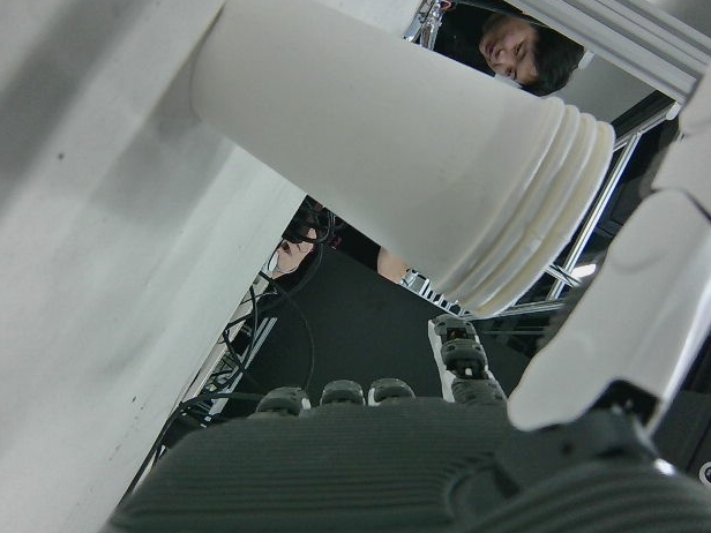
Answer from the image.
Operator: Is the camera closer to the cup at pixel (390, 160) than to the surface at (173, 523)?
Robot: No.
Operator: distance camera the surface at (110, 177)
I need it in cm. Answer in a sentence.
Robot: From the lens, the surface at (110, 177) is about 16.0 cm away.
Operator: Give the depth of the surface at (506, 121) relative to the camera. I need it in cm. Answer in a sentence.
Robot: Relative to the camera, the surface at (506, 121) sits at a depth of 15.1 cm.
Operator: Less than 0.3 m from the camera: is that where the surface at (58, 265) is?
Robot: Yes.
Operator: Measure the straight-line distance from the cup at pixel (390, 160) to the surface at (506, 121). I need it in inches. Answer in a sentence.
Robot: Taking depth into account, the cup at pixel (390, 160) and the surface at (506, 121) are 1.3 in apart.
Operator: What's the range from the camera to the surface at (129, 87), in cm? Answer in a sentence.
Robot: The distance from the camera to the surface at (129, 87) is 14.4 cm.
